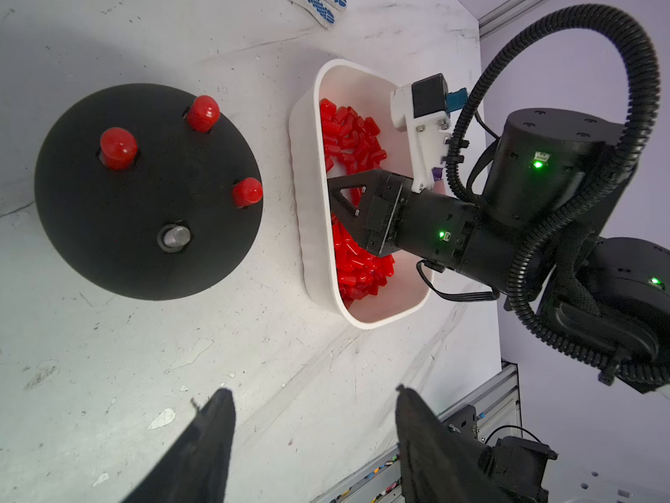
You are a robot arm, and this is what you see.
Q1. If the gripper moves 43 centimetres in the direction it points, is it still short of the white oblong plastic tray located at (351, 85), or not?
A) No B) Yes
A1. A) No

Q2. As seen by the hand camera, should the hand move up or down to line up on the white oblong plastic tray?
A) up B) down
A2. A) up

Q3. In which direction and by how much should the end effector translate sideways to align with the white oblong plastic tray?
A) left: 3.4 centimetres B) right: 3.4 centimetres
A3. B) right: 3.4 centimetres

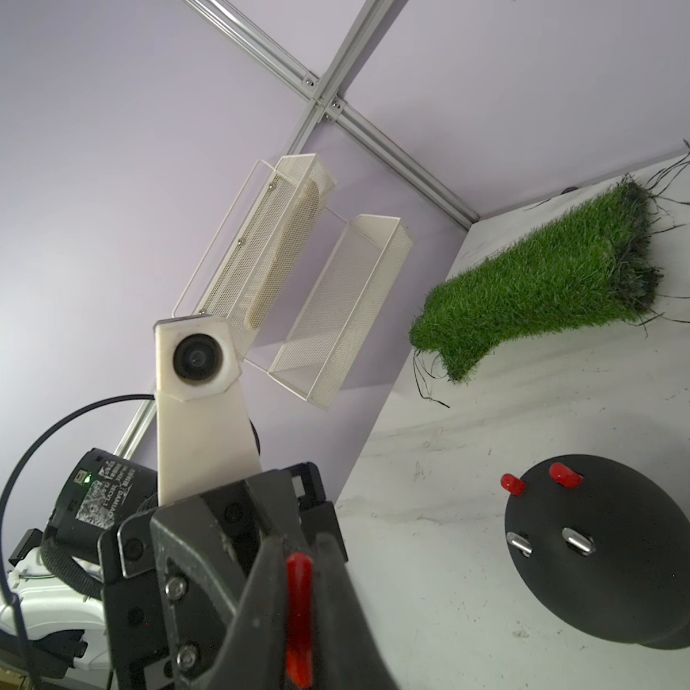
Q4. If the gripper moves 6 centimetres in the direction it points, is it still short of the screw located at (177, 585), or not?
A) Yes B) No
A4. B) No

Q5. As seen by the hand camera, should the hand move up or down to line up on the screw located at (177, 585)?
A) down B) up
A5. A) down

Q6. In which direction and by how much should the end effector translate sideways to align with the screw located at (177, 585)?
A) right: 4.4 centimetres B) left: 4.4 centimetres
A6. B) left: 4.4 centimetres

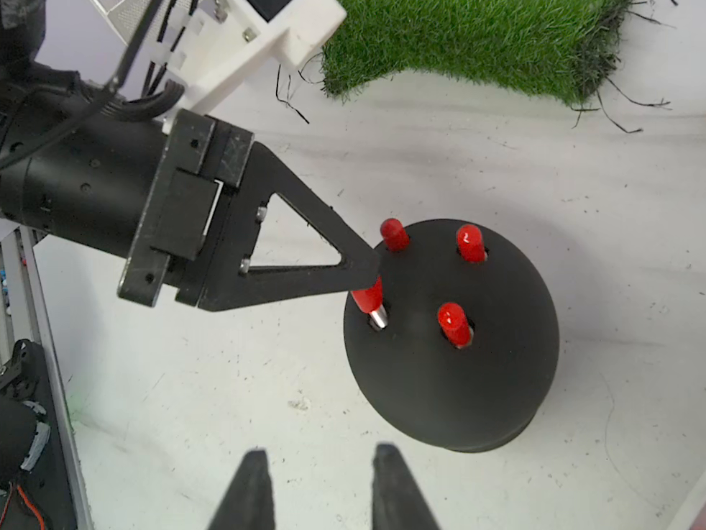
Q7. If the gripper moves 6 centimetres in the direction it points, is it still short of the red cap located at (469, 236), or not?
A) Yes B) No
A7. A) Yes

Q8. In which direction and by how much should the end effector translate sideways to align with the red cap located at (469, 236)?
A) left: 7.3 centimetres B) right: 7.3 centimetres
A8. B) right: 7.3 centimetres

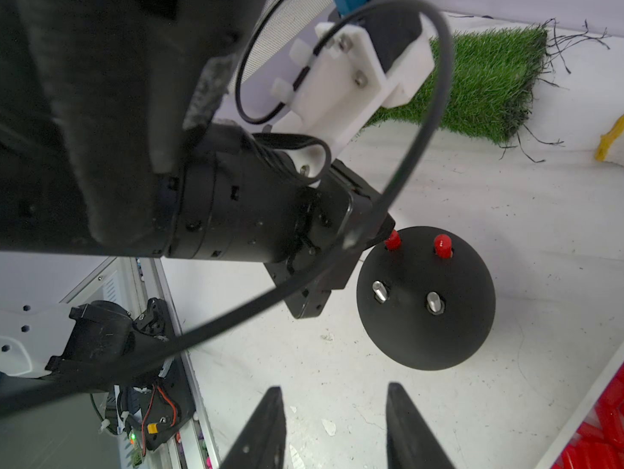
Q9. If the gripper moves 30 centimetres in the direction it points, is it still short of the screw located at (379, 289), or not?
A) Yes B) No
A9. B) No

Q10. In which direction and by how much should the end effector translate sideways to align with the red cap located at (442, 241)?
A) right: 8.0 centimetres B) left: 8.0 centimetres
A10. A) right: 8.0 centimetres

